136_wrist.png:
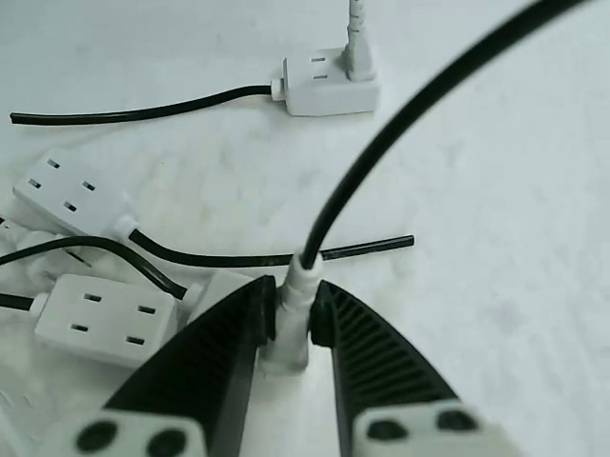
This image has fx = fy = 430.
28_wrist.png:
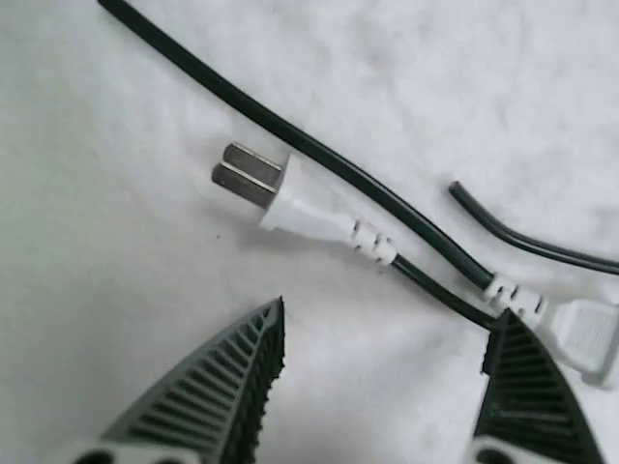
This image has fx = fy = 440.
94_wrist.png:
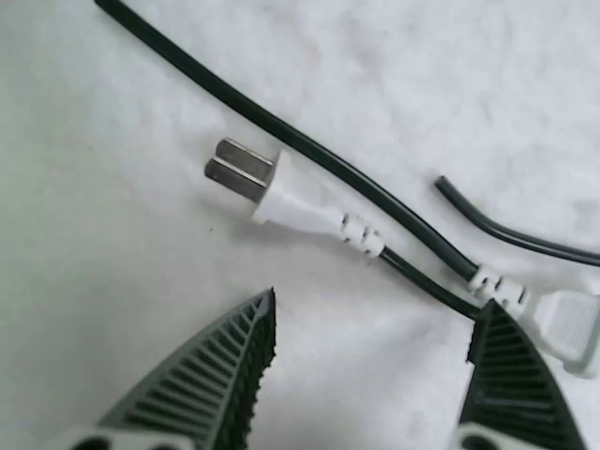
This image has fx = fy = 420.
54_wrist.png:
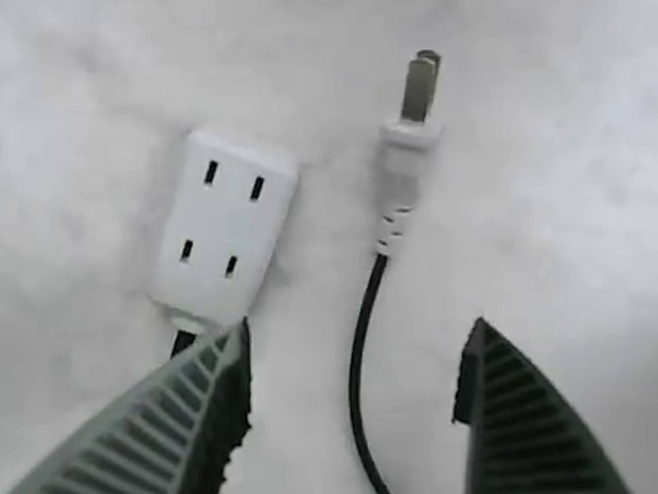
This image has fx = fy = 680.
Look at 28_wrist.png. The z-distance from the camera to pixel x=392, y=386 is 5.5 inches.
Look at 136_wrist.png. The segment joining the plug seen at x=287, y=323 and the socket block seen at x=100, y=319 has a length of 3.1 inches.
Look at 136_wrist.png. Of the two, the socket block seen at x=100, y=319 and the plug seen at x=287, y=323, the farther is the socket block.
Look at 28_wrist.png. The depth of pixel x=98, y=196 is 5.3 inches.
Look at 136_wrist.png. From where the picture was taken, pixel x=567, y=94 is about 9.2 inches away.
